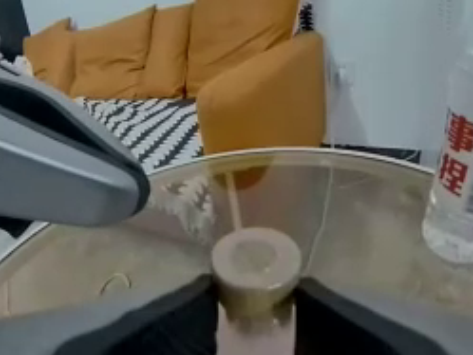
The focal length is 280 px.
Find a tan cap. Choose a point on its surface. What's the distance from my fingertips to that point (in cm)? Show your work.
Where the fingertips would meet: pixel (226, 273), depth ≈ 10.7 cm
Tan cap: pixel (257, 264), depth ≈ 9.9 cm
Forward = object depth - fingertip depth = 9.9 - 10.7 = -0.8 cm
Right of the fingertips ≈ 1.2 cm
Down from the fingertips ≈ -0.7 cm
Total distance = √(forward² + right² + down²) = √((-0.8)² + 1.2² + (-0.7)²) = 1.6 cm
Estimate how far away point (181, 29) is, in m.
0.97
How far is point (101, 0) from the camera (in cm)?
124.8
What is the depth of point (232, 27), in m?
0.85
